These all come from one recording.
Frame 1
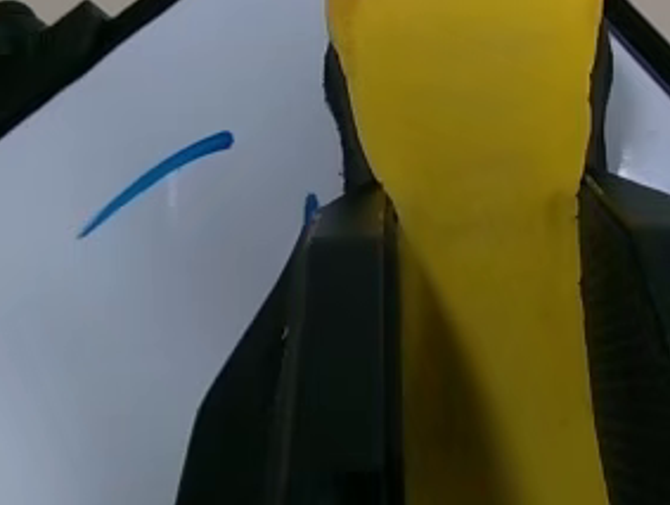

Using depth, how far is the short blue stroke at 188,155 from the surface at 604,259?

Around 6.8 centimetres.

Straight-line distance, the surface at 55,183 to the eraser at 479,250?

Around 7.1 centimetres.

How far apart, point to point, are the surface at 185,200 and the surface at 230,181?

Around 0.7 centimetres.

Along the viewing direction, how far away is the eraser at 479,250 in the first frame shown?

Around 9.7 centimetres.

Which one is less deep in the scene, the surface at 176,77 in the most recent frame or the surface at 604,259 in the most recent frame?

The surface at 604,259 in the most recent frame.

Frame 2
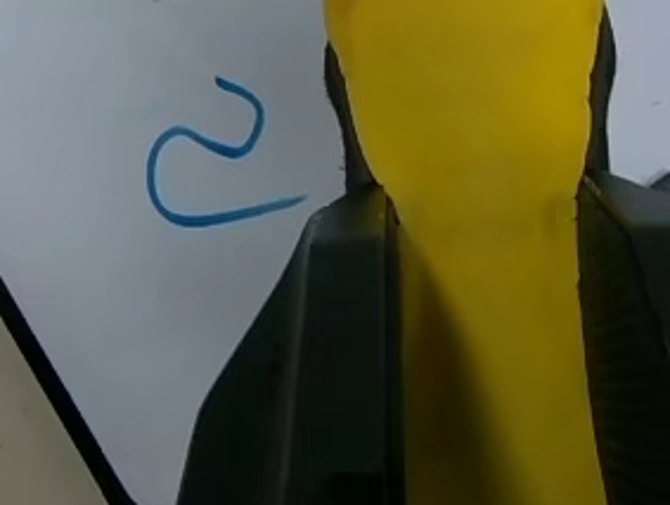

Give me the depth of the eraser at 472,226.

Around 9.0 centimetres.

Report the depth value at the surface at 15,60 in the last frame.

Around 21.7 centimetres.

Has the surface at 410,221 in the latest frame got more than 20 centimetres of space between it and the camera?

No.

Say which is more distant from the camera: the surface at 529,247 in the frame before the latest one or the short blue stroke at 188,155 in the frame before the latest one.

The short blue stroke at 188,155 in the frame before the latest one.

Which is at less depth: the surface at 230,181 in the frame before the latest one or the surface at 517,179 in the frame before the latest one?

The surface at 517,179 in the frame before the latest one.

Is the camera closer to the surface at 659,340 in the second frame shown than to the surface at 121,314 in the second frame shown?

Yes.

